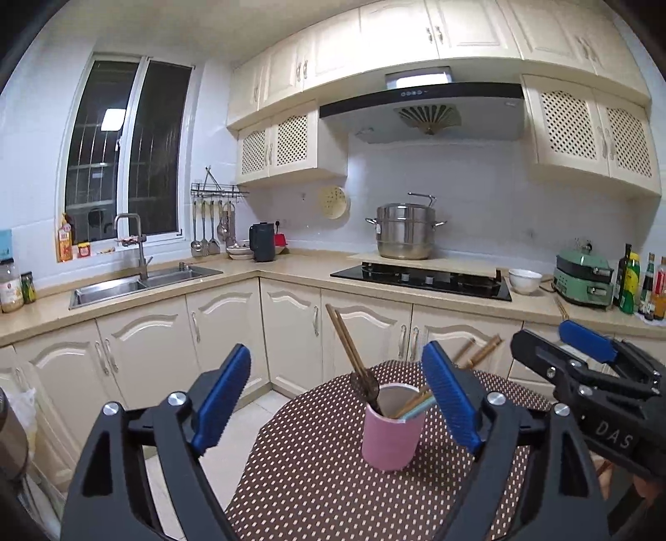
(1) What's the z-distance of pixel [192, 222] from the camera in cm?
Solution: roughly 146.2 centimeters
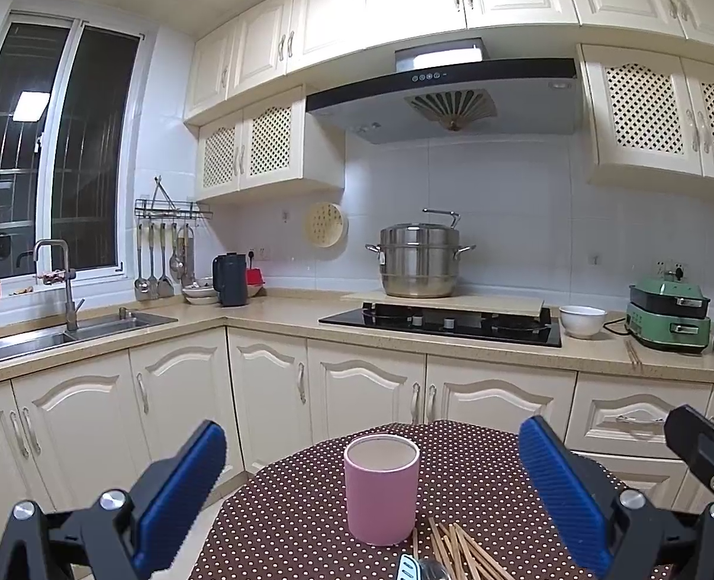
(2) What's the z-distance of pixel [238, 315] from the camera in cm?
Solution: roughly 136.3 centimeters
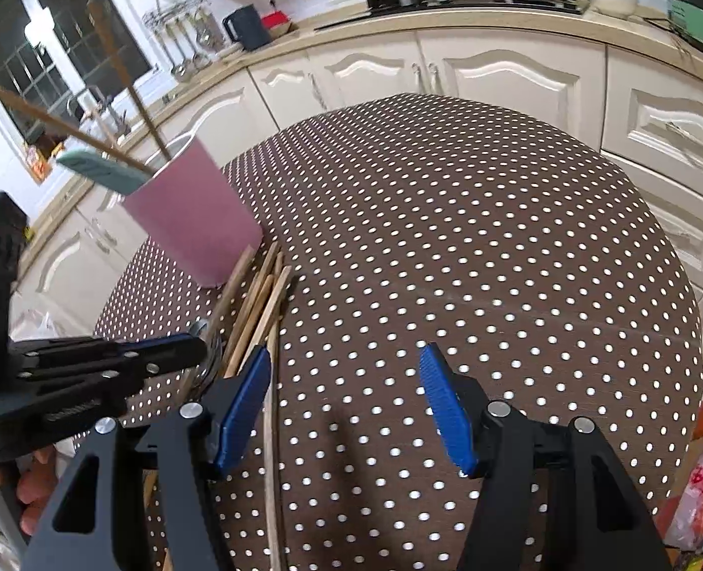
(3) What's the z-distance of pixel [153, 225] from the camera in cm?
Solution: roughly 19.1 centimeters
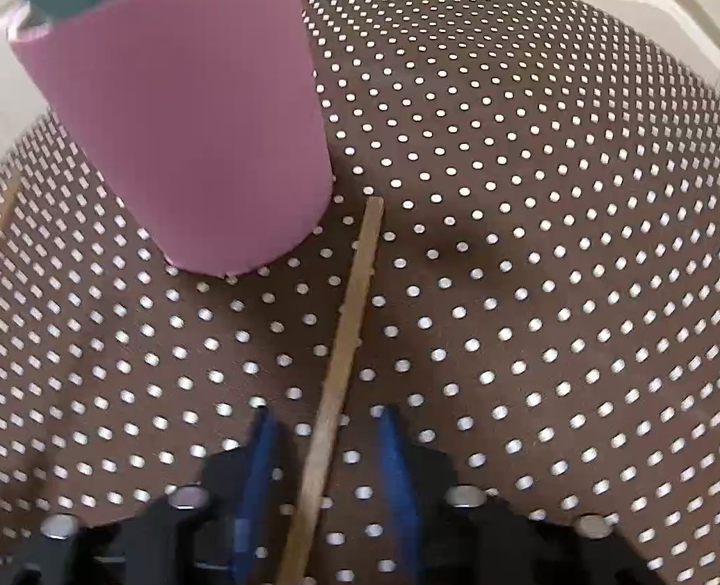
(4) What's the z-distance of pixel [652, 280] from the camera in cm?
Solution: roughly 14.9 centimeters
